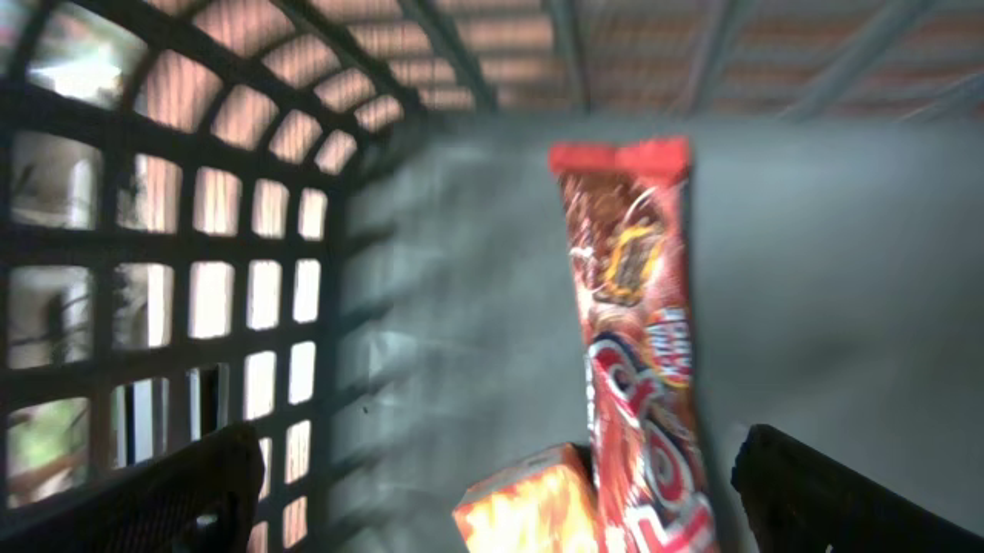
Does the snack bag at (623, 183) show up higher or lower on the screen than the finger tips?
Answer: higher
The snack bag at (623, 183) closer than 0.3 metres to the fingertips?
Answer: yep
